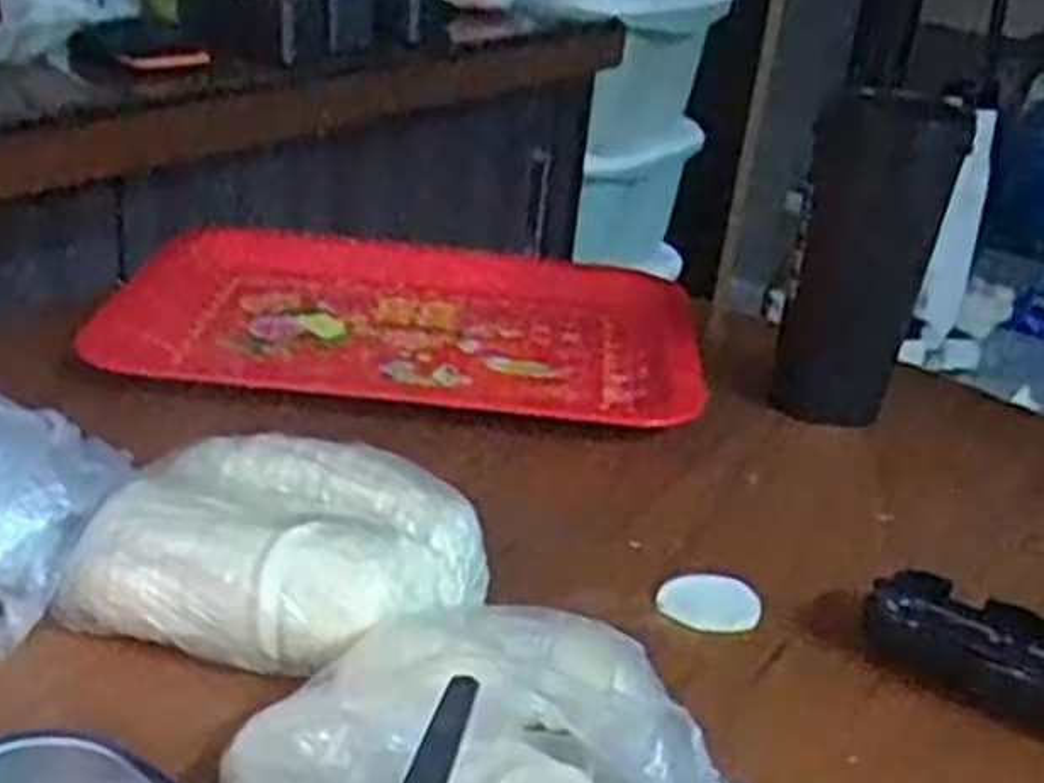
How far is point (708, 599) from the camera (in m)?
0.58
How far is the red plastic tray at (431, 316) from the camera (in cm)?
83.6
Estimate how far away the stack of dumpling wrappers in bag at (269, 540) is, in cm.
53.0
